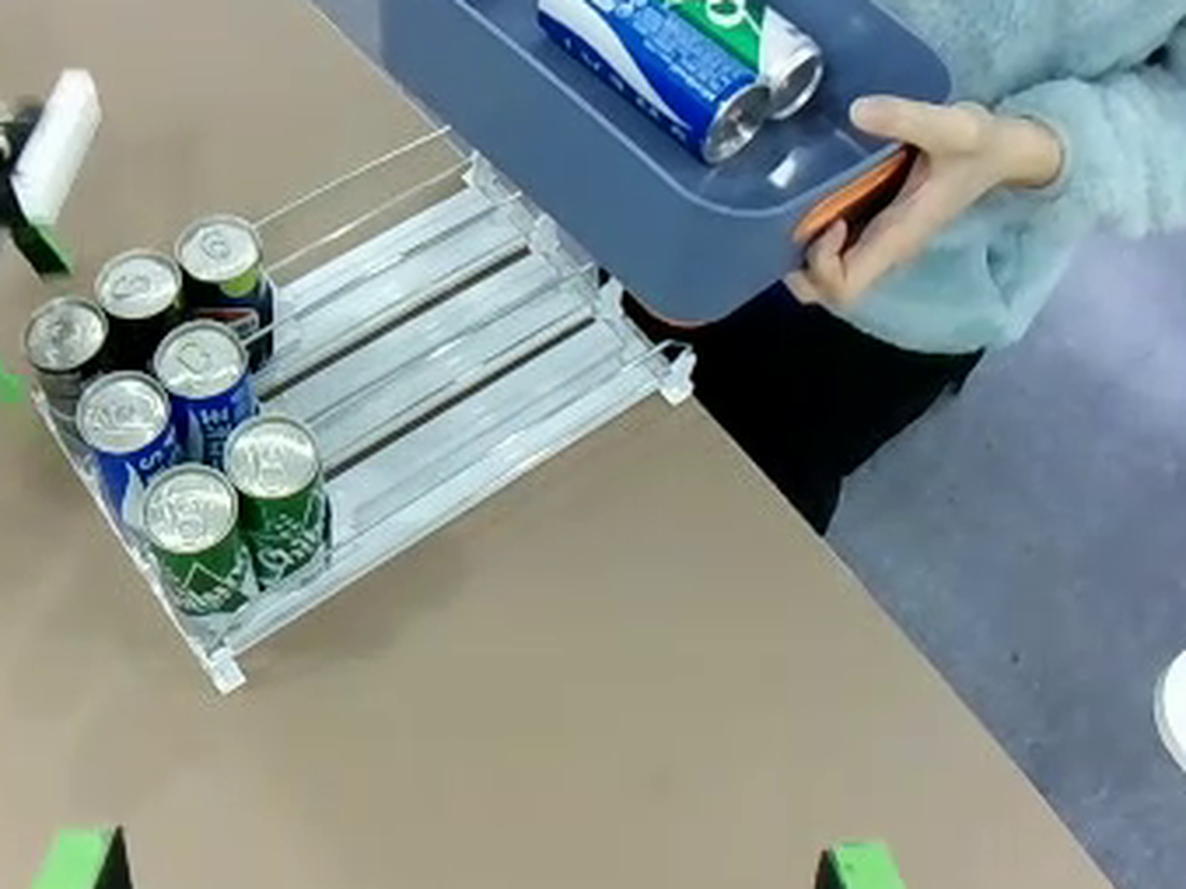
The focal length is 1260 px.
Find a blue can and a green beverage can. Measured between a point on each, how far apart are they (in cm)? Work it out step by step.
Blue can: at (603, 15), depth ~ 68.2 cm
Green beverage can: at (278, 470), depth ~ 66.3 cm
Gap across the image ~ 31.9 cm
Depth gap = 68.2 - 66.3 = 1.9 cm
Total distance = sqrt(gap across the image**2 + depth gap**2) = sqrt(31.9**2 + 1.9**2) = 32.0 cm
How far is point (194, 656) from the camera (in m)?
0.749
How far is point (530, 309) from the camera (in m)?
0.877
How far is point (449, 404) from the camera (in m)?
0.841
